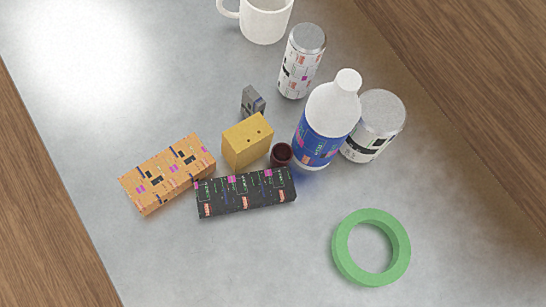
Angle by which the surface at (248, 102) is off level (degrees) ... 89
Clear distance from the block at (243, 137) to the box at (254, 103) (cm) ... 0.8
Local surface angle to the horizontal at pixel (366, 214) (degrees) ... 0
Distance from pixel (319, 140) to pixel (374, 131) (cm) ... 7.8
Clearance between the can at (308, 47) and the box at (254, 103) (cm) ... 6.0
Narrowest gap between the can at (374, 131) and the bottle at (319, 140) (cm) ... 0.7
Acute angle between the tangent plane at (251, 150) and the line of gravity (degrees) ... 0
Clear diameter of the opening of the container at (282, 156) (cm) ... 2.8
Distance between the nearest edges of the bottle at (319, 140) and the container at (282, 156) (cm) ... 0.5
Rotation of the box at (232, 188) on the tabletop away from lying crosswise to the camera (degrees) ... 13
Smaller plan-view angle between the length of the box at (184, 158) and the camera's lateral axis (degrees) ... 38
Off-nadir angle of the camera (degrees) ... 23
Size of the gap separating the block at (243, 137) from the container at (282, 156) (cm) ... 0.6
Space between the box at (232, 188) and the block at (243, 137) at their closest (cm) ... 1.2
